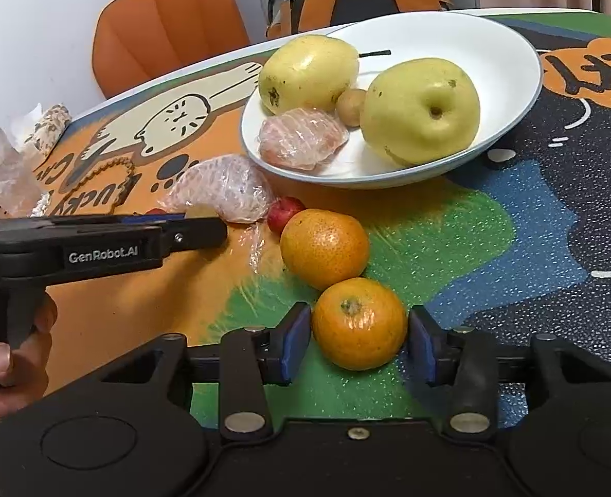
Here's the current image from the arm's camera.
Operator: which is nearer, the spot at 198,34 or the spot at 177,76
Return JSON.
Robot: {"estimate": "spot at 177,76"}
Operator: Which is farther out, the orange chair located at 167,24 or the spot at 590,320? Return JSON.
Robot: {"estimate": "orange chair located at 167,24"}
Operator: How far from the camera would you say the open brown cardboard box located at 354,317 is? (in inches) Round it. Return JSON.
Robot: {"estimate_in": null}
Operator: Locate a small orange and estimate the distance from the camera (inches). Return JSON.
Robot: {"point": [359, 323], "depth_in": 5}
